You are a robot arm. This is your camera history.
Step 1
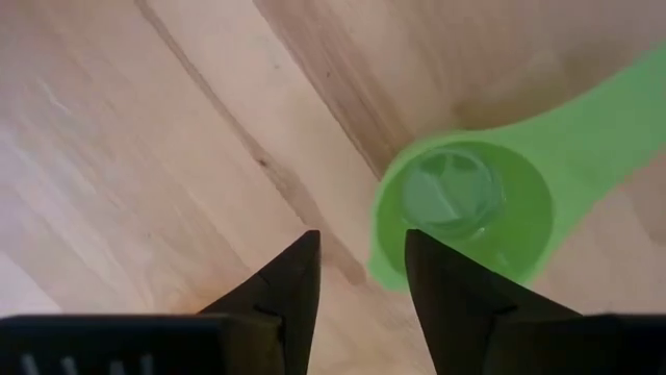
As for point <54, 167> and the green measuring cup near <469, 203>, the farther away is point <54, 167>.
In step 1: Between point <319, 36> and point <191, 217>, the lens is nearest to point <319, 36>.
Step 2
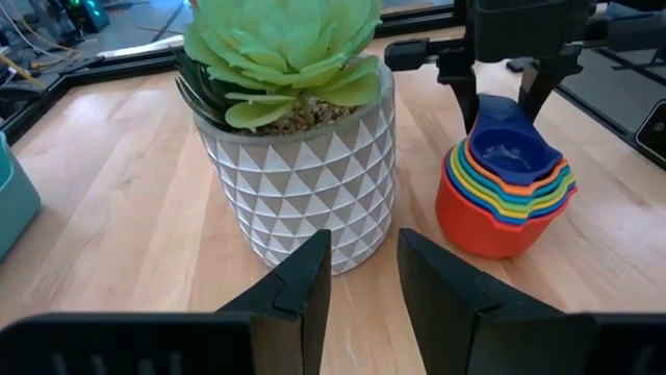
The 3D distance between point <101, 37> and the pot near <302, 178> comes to 466 cm.
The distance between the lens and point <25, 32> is 337 cm.
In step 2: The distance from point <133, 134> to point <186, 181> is 15 cm.
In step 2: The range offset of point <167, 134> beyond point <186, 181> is 8 cm.
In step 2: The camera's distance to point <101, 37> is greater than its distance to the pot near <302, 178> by 350 cm.
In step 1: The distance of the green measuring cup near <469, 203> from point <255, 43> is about 12 cm.
